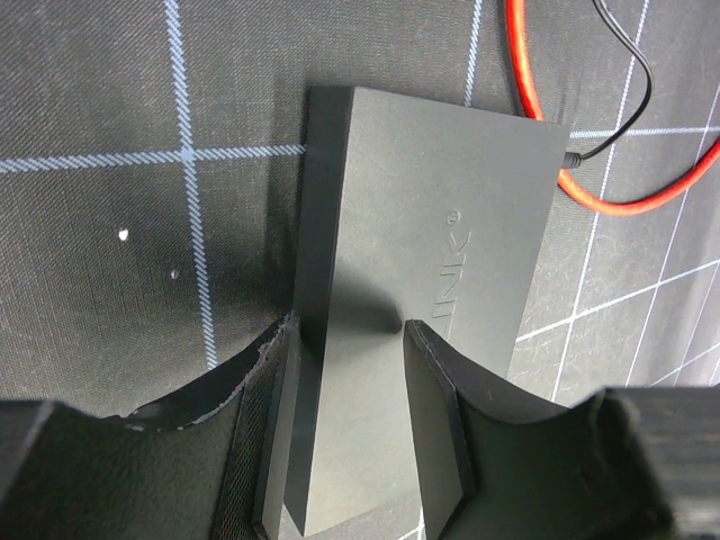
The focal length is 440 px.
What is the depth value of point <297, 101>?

133 mm or so.

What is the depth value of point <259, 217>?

138 mm or so.

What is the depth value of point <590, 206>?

229 mm or so.

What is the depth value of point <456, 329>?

169 mm or so.

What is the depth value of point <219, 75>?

119 mm or so.

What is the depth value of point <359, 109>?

116 mm or so.

